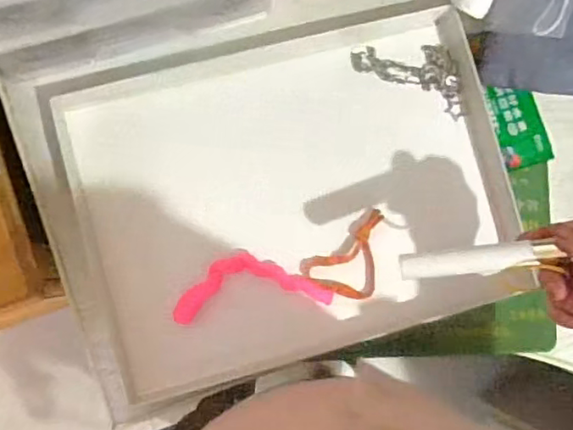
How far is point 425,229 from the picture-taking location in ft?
1.722

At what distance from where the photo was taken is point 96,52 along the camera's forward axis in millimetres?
488

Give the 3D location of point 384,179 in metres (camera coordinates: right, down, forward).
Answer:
(0.084, -0.031, 0.524)

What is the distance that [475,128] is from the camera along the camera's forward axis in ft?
1.754

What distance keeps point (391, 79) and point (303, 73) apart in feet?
0.256

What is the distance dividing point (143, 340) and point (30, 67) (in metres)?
0.243

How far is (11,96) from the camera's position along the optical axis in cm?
49.9

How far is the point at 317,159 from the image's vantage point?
1.700 ft

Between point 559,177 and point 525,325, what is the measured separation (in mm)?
146

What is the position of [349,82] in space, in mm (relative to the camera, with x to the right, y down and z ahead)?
(55, -114, 524)

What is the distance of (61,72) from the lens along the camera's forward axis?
0.501 m

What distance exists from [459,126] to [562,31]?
0.109m

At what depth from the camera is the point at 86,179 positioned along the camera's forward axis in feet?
1.599

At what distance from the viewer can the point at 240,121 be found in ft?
1.684

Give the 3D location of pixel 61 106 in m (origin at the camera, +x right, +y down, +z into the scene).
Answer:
(-0.179, -0.086, 0.479)

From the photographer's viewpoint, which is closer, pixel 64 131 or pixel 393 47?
pixel 64 131

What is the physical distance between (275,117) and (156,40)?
0.387 feet

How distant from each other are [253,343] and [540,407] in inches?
9.86

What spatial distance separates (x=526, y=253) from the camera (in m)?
0.401
